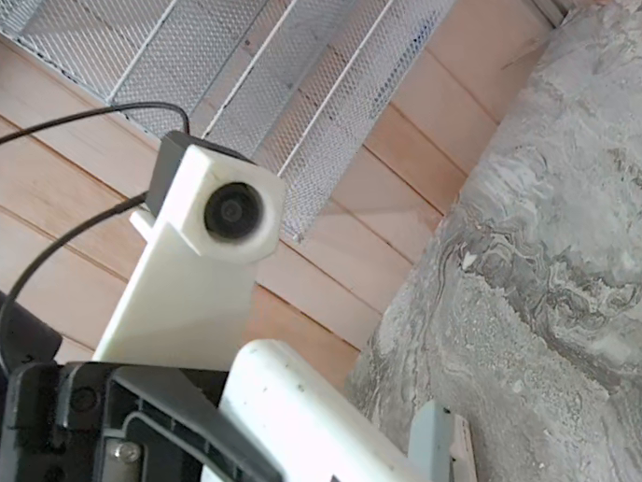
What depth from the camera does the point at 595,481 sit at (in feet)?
1.064

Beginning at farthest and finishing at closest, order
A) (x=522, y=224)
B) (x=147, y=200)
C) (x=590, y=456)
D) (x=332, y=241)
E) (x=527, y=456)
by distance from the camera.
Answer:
(x=332, y=241) → (x=522, y=224) → (x=527, y=456) → (x=590, y=456) → (x=147, y=200)

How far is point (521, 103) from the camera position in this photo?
68.1cm

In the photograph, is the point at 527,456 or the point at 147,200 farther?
the point at 527,456

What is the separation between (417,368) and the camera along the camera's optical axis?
565 millimetres

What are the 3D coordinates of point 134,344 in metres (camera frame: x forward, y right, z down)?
(0.246, -0.063, 0.036)

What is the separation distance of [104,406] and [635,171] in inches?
15.55

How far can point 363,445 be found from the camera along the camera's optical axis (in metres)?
0.146

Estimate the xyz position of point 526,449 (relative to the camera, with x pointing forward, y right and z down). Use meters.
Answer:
(0.388, 0.134, 0.130)

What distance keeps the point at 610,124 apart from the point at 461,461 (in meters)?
0.297

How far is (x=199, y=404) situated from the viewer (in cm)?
20.3

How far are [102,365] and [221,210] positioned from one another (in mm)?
62

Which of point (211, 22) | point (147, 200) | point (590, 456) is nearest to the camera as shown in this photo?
point (147, 200)

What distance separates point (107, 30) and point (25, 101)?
9.6 cm

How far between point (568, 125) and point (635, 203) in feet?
0.521

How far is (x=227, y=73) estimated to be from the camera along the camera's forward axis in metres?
0.638

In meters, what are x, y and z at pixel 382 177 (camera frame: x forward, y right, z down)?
(0.748, 0.074, -0.068)

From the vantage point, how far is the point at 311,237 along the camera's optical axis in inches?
29.06

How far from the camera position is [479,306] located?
1.751ft

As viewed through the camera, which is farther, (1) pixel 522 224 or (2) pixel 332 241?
(2) pixel 332 241

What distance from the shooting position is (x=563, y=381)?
1.284 feet

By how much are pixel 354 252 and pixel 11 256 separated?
32.3 cm

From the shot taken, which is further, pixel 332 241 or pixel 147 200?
pixel 332 241
